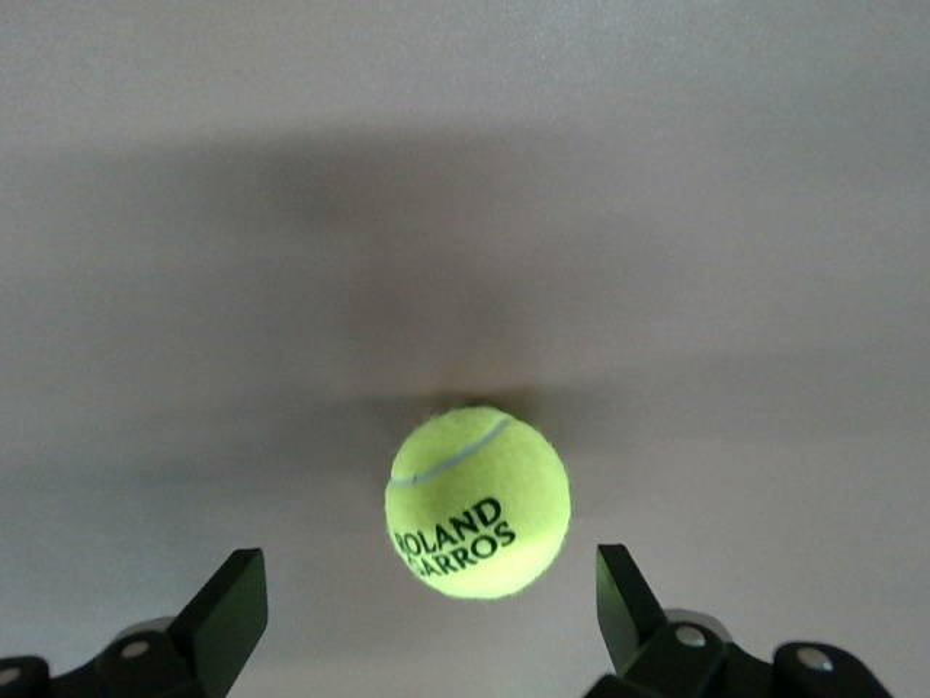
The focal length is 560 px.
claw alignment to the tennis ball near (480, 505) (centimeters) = 1.5 right, 1.0 up
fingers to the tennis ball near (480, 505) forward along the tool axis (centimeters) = 1.3
